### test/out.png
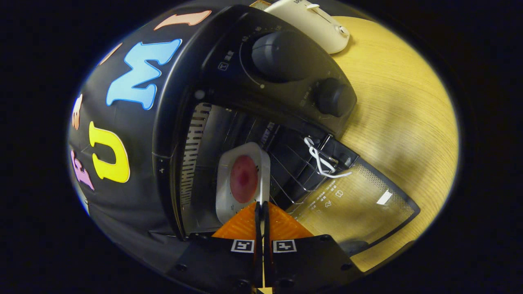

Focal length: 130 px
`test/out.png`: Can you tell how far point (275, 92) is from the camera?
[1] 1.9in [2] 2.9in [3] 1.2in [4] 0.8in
2
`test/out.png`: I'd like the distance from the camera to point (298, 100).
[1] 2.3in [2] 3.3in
2
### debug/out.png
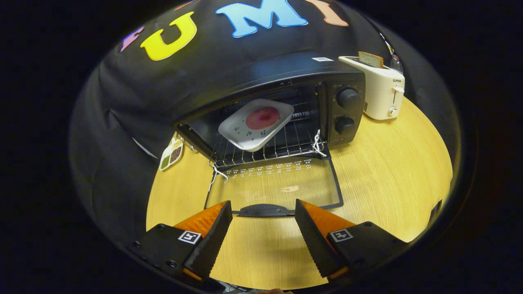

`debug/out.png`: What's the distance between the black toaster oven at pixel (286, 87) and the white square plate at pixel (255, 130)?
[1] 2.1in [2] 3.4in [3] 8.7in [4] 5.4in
4
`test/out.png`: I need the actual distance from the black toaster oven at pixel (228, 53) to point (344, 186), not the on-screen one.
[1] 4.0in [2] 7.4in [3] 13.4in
2
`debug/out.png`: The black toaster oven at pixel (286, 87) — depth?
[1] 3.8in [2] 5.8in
2
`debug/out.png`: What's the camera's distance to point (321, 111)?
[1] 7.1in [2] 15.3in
1
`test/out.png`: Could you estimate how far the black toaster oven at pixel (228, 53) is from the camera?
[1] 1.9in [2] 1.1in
1
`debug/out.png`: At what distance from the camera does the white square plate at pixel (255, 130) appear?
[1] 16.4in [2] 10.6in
2
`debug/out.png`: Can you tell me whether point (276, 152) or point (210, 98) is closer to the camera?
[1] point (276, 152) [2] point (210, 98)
2
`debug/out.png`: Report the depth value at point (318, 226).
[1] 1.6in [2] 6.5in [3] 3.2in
3
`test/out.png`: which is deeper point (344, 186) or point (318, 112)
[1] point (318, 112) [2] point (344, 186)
2
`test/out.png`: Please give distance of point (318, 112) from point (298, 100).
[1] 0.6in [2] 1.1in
2
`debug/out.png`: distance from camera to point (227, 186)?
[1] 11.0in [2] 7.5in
1
